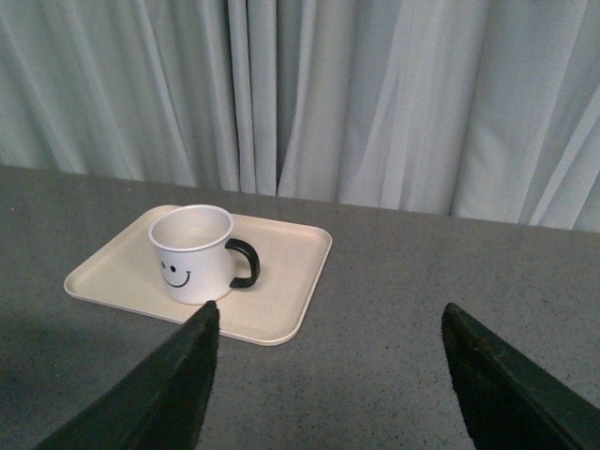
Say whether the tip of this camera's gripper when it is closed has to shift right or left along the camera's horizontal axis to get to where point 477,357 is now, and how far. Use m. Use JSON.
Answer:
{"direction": "right", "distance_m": 0.031}

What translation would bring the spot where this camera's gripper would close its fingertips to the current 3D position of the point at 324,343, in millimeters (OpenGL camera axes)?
(18, -97, -291)

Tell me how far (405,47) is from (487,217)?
29.5 cm

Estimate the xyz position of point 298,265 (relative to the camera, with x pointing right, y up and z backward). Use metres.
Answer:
(-0.002, -0.049, -0.506)

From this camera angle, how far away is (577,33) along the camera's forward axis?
0.417 m

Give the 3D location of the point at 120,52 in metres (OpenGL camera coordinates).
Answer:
(-0.303, 0.298, -0.623)

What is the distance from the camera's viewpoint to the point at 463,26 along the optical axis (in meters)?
0.481

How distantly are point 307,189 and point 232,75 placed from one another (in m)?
0.226

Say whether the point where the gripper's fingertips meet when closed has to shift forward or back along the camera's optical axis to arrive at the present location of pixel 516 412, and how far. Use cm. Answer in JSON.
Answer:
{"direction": "back", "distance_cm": 3.1}

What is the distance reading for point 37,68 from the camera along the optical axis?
66.7 cm

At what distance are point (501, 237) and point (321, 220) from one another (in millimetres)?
277

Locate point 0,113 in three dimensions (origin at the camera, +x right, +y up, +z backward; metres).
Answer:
(-0.601, 0.232, -0.742)

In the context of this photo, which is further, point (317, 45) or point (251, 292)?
point (317, 45)

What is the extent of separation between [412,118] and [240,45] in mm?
271

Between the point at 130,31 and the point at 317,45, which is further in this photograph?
the point at 130,31

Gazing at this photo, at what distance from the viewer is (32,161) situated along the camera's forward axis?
810 mm

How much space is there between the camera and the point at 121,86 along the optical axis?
25.74 inches

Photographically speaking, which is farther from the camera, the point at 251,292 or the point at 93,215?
the point at 93,215

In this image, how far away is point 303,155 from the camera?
63.4cm

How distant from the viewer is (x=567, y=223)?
1.858ft

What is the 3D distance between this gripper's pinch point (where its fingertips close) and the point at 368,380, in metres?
0.287

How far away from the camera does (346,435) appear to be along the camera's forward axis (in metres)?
0.309

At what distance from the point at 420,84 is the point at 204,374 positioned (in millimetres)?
522

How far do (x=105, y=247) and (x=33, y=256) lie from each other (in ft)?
0.355

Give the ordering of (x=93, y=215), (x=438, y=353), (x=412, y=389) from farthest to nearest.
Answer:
(x=93, y=215)
(x=438, y=353)
(x=412, y=389)

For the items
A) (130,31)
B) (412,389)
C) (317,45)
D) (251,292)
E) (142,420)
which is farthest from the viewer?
(130,31)

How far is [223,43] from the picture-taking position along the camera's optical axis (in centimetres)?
55.3
